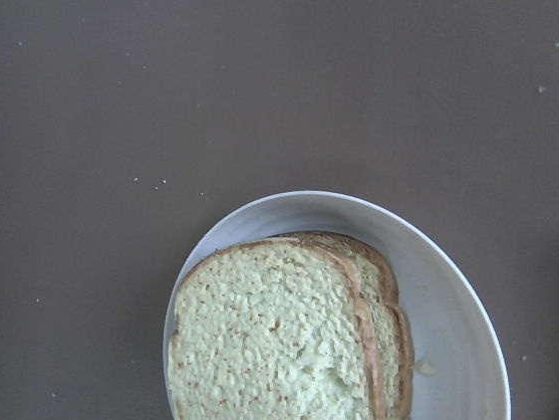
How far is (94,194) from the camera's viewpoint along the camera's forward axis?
0.38 metres

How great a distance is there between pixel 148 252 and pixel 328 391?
18.0 cm

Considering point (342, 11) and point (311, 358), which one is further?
point (342, 11)

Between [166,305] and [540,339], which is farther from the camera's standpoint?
[166,305]

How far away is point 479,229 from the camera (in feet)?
0.80

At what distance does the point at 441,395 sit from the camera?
24.6 cm

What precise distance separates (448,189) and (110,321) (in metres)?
0.27

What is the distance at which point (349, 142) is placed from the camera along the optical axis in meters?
0.28

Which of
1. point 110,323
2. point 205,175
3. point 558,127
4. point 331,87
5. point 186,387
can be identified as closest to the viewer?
point 558,127

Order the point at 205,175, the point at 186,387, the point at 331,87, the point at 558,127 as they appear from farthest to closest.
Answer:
the point at 205,175 > the point at 331,87 > the point at 186,387 > the point at 558,127

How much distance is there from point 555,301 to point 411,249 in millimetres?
71

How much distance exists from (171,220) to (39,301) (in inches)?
6.51

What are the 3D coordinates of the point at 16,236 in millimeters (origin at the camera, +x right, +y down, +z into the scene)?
(-242, 24, 423)

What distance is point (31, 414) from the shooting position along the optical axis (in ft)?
1.35

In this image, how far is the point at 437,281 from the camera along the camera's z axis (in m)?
0.24

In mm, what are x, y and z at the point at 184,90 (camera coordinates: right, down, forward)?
(-69, -86, 334)

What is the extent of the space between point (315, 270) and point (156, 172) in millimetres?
166

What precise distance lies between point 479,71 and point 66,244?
0.34 m

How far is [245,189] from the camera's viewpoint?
0.31 metres

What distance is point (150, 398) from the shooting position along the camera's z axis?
1.137 ft

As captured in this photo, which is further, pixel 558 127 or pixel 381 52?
pixel 381 52

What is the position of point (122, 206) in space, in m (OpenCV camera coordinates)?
(-0.122, -0.003, 0.361)

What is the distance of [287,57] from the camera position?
295 millimetres
